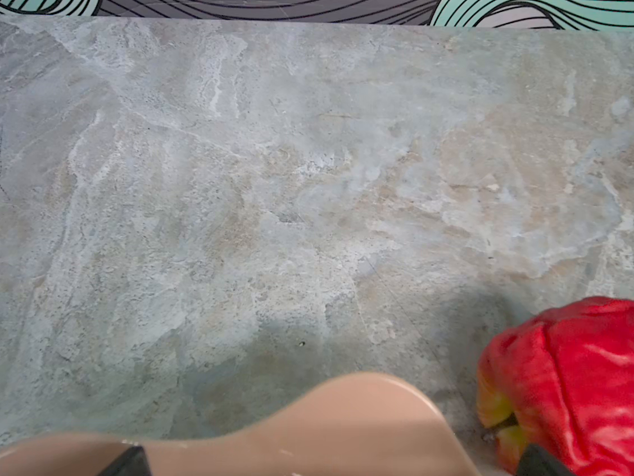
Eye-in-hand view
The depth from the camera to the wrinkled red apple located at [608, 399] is 115 mm.
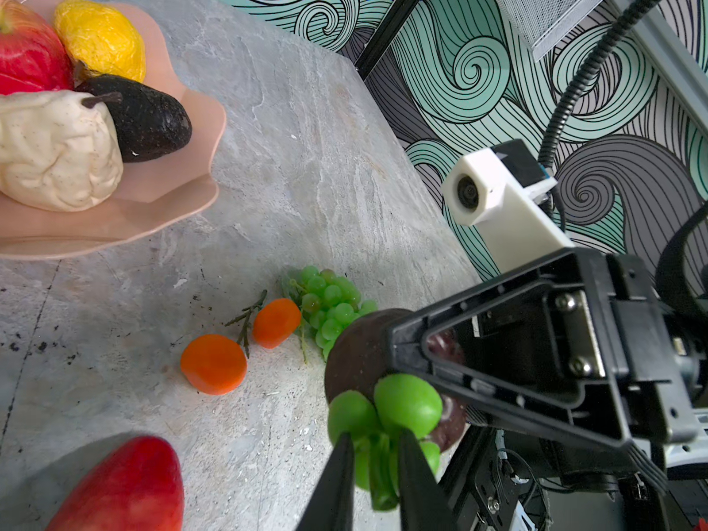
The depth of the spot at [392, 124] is 765 mm.
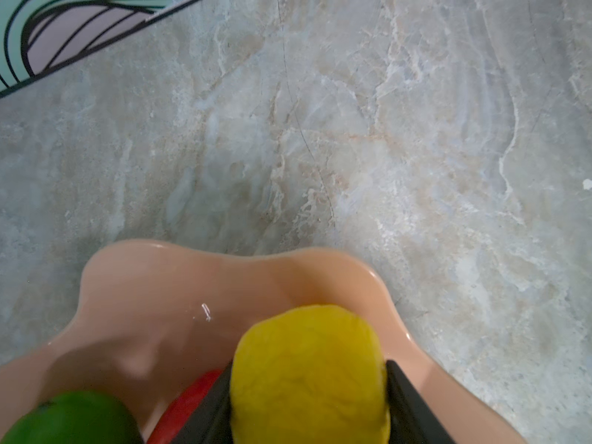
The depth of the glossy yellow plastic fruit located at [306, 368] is 69 mm.
